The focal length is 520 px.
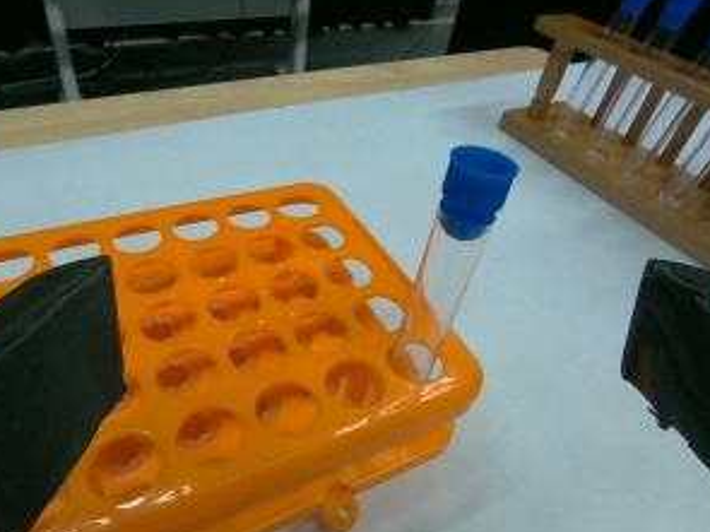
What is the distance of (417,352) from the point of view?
0.16 m

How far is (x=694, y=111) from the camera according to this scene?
34.7 cm

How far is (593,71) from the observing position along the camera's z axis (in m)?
0.36

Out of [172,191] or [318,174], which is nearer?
[172,191]

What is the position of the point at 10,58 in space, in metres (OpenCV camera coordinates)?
(-1.215, -0.732, 1.749)

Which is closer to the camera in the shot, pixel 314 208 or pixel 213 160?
pixel 314 208

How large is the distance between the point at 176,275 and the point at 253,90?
0.32 m

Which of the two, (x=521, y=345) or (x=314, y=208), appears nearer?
(x=521, y=345)

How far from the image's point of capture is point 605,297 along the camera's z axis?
28.4cm

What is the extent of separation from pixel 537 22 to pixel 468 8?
46.80 inches

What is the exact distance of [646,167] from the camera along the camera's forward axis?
368 mm

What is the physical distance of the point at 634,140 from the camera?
388 millimetres

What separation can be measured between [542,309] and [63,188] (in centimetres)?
26.8

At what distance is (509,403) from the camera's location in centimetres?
22.3

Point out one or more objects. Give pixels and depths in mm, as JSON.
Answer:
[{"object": "orange rack", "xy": [210, 330], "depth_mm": 167}]

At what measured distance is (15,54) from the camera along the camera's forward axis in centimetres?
177.8

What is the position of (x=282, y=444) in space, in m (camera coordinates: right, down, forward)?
(-0.020, 0.048, 0.142)
